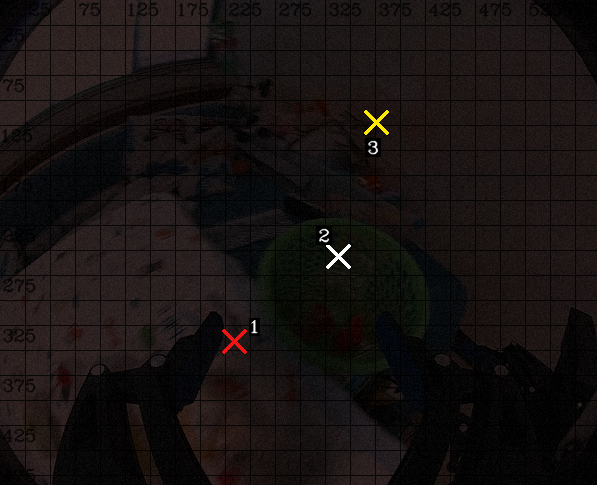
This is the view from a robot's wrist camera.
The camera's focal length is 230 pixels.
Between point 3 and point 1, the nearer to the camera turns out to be point 1.
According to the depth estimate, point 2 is 461 mm from the camera.
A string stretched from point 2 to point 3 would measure 680 mm.
